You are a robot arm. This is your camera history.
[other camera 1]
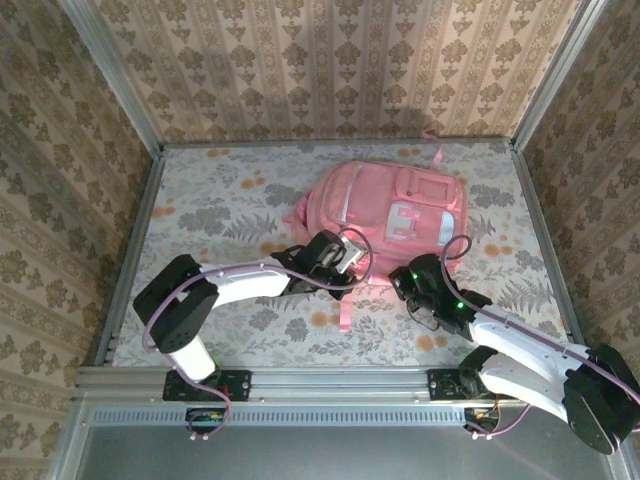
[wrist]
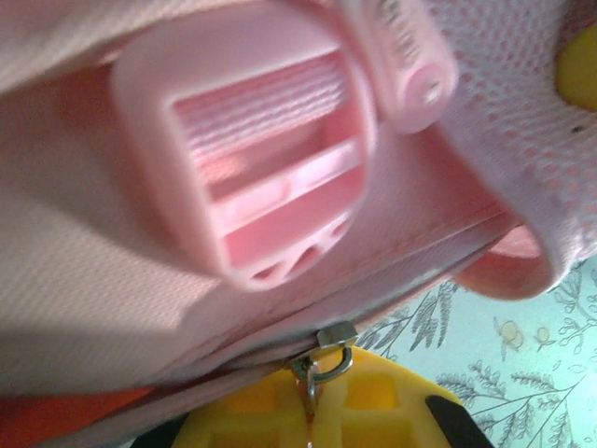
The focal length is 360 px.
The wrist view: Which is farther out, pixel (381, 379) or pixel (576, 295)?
pixel (576, 295)

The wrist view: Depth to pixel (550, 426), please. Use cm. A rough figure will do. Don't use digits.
seventeen centimetres

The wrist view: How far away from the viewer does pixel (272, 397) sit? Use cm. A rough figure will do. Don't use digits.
six centimetres

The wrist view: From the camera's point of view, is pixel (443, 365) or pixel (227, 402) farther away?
pixel (443, 365)

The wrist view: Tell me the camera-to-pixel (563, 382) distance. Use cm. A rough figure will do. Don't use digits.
seventeen centimetres

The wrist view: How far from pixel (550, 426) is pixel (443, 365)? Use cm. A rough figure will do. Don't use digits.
six centimetres

